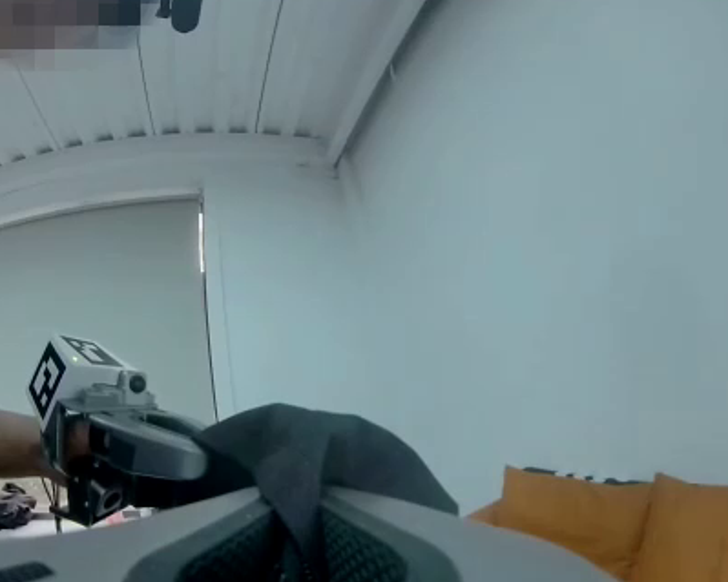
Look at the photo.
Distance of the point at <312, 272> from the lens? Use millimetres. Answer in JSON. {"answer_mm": 1716}
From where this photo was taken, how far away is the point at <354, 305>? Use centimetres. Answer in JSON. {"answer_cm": 177.1}
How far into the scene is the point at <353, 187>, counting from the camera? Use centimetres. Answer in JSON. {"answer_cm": 200.5}
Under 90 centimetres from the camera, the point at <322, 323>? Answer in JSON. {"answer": false}
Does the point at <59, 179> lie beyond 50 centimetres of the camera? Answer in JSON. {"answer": true}
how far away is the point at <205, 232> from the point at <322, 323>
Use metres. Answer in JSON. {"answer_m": 0.904}
